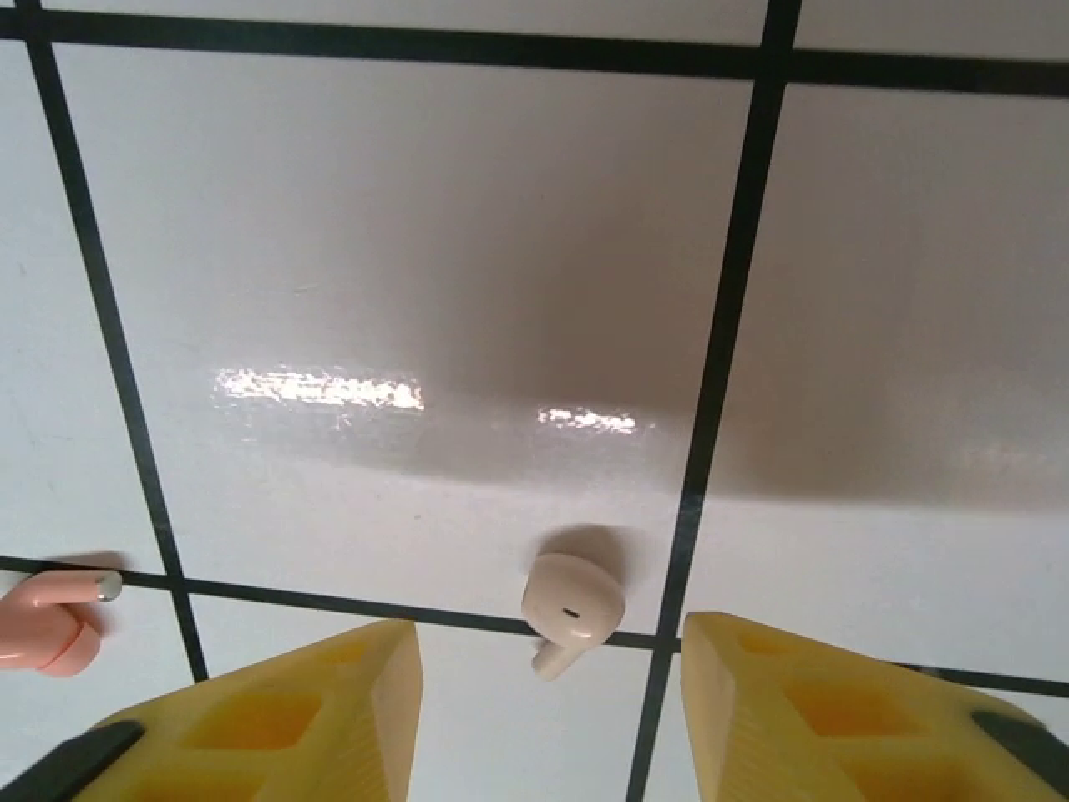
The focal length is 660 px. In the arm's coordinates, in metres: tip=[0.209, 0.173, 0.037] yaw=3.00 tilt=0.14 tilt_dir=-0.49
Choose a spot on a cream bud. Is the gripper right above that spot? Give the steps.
Cream bud: at (572, 605)
Spot straight below the gripper: (566, 536)
Offset right in the picture: about 0.001 m
Offset up in the picture: about -0.012 m
Picture right, in the arm's axes = (cos(yaw), sin(yaw)) = (cos(3.00), sin(3.00)) = (-0.990, 0.141)
Picture up, in the arm's axes = (-sin(yaw), cos(yaw)) = (-0.141, -0.990)
Move = offset right * picture right + offset up * picture up = 0.001 * (-0.990, 0.141) + (-0.012) * (-0.141, -0.990) = (0.001, 0.012) m
Target = tip + move = (0.209, 0.173) + (0.001, 0.012) = (0.210, 0.185) m
Distance to move = sqrt(0.001^2 + 0.012^2) = 0.012 m
Lined up (within 0.02 m)? 0.012 < 0.02, so yes
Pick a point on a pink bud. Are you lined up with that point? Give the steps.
Pink bud: at (49, 615)
Spot straight below the gripper: (566, 536)
Offset right in the picture: about -0.107 m
Offset up in the picture: about -0.021 m
Picture right, in the arm's axes = (cos(yaw), sin(yaw)) = (cos(3.00), sin(3.00)) = (-0.990, 0.141)
Picture up, in the arm's axes = (-sin(yaw), cos(yaw)) = (-0.141, -0.990)
Move = offset right * picture right + offset up * picture up = -0.107 * (-0.990, 0.141) + (-0.021) * (-0.141, -0.990) = (0.109, 0.006) m
Target = tip + move = (0.209, 0.173) + (0.109, 0.006) = (0.318, 0.179) m
Distance to move = sqrt(0.109^2 + 0.006^2) = 0.109 m
Lined up (within 0.02 m)? 0.109 >= 0.02, so no
